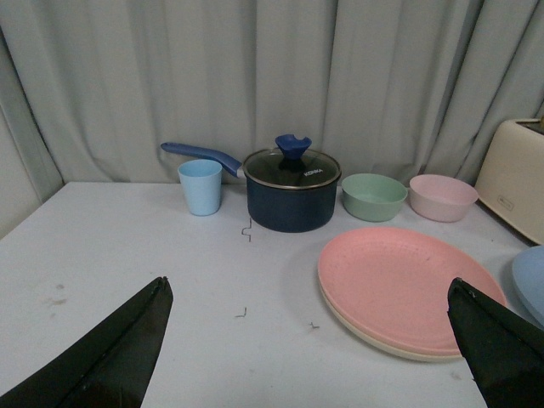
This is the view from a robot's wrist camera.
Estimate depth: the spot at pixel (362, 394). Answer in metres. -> 0.330 metres
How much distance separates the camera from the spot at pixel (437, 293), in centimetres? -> 44.4 centimetres
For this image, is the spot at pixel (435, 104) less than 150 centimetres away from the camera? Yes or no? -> yes
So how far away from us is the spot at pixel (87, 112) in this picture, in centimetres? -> 61.4 centimetres
